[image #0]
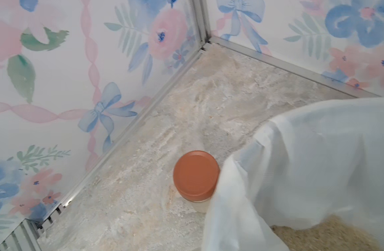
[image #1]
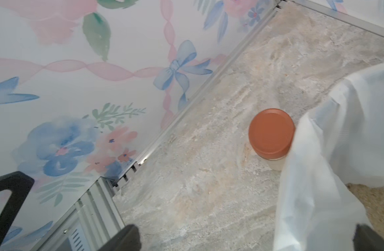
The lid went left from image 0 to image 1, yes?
no
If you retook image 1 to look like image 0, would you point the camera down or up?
up
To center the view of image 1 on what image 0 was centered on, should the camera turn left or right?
right
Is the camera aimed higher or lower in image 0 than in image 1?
higher
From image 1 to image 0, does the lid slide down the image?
yes
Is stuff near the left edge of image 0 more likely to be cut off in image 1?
no
